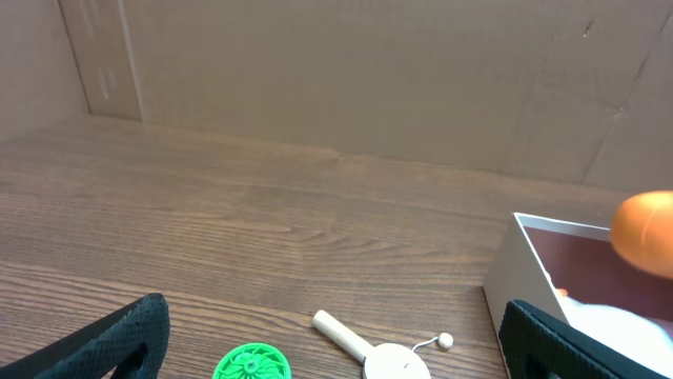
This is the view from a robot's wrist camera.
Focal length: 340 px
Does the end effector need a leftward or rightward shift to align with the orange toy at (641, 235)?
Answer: Right
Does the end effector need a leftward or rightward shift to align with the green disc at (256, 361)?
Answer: Left
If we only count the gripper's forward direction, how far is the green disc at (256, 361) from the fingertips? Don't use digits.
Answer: Nine centimetres
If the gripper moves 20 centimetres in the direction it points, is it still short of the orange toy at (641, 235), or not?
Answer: No
